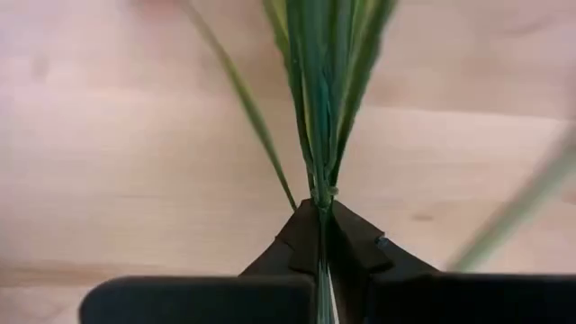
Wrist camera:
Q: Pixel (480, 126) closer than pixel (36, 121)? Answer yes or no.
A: No
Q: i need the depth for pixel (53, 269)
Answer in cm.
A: 13.9
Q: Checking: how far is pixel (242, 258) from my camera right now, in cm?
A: 15.2
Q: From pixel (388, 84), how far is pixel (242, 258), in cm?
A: 11.5
